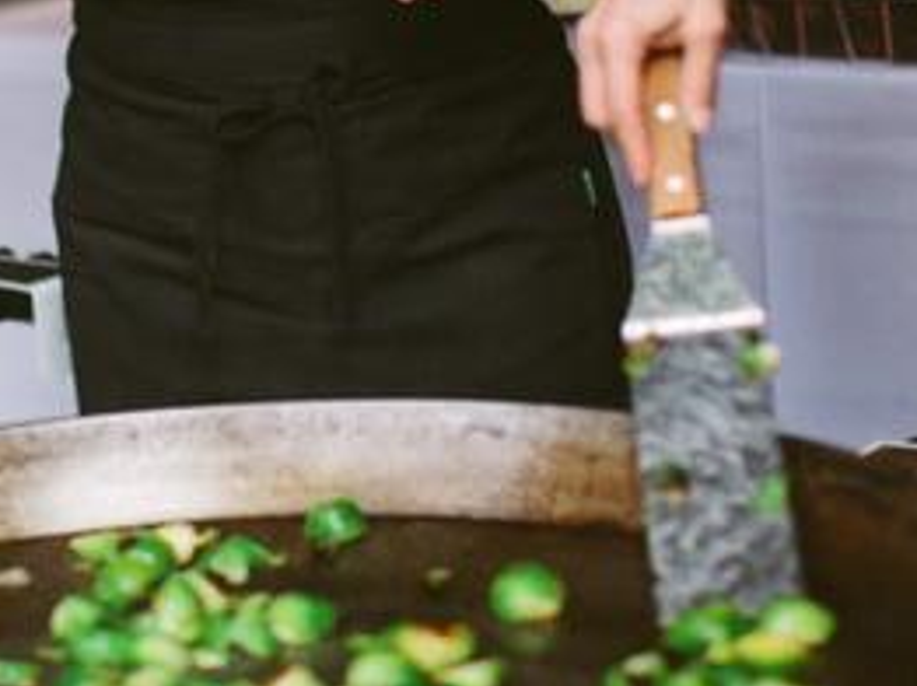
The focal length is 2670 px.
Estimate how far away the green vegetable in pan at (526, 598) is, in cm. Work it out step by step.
Endpoints: (486, 594), (566, 594)
Physical size ~ 5.5 cm
Size in pixels = 566 - 486 = 80 px
Distance from the camera = focal length * physical size / size in pixels = 2670 * 5.5 / 80 = 183.6 cm
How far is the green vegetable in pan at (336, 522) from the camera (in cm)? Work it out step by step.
Endpoints: (303, 524), (369, 524)
Physical size ~ 4.9 cm
Size in pixels = 369 - 303 = 66 px
Distance from the camera = focal length * physical size / size in pixels = 2670 * 4.9 / 66 = 198.2 cm
